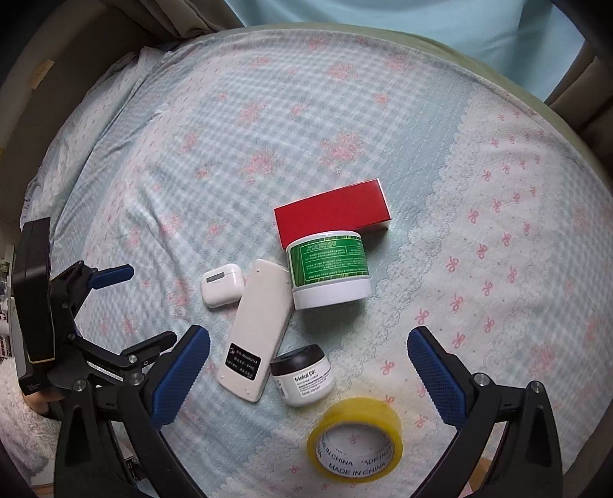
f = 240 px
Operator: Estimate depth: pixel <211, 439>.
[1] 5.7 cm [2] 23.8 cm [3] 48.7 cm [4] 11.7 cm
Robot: [2] 23.8 cm
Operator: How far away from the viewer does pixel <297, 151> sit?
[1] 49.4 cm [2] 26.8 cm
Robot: [2] 26.8 cm
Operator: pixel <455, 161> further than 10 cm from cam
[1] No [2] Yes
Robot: [2] Yes
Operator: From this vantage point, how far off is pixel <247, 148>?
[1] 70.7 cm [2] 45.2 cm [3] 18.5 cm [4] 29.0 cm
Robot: [4] 29.0 cm
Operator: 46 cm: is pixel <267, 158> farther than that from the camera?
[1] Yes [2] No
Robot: [2] No
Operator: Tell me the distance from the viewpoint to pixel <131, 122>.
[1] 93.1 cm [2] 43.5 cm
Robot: [2] 43.5 cm
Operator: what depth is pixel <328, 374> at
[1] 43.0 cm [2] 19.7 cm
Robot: [2] 19.7 cm
